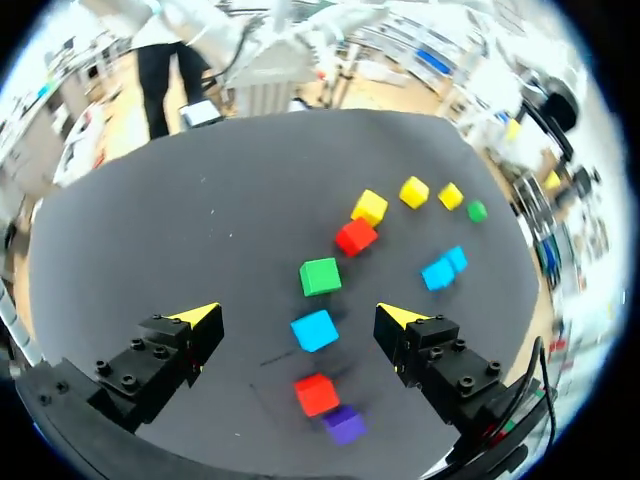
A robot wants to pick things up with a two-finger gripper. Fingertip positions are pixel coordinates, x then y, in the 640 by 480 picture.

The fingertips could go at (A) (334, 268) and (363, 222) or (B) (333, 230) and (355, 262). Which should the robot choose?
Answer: B

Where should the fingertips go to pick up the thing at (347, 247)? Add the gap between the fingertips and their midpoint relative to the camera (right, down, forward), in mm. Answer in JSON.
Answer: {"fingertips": [[338, 217], [366, 264]], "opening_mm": 62, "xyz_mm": [51, 8, 234]}

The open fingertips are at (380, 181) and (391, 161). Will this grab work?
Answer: No

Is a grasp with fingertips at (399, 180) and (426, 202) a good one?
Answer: Yes

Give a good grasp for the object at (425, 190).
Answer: [[397, 183], [425, 207]]

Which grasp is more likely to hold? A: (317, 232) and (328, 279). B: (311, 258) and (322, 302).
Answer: B

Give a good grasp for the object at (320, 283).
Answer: [[290, 284], [340, 275]]

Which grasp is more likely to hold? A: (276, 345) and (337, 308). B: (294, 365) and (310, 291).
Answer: A

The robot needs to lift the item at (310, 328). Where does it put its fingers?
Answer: [[285, 342], [335, 318]]

